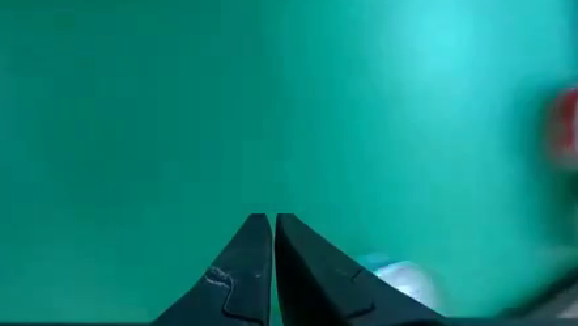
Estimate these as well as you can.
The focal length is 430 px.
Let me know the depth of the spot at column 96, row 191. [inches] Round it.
roughly 8 in
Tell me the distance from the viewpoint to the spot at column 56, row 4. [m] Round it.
roughly 0.20 m
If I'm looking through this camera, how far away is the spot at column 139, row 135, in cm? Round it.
roughly 22 cm
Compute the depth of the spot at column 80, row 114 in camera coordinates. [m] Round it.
roughly 0.21 m
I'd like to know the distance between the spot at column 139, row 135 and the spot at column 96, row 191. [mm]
roughly 37 mm
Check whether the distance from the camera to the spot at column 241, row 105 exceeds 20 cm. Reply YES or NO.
YES
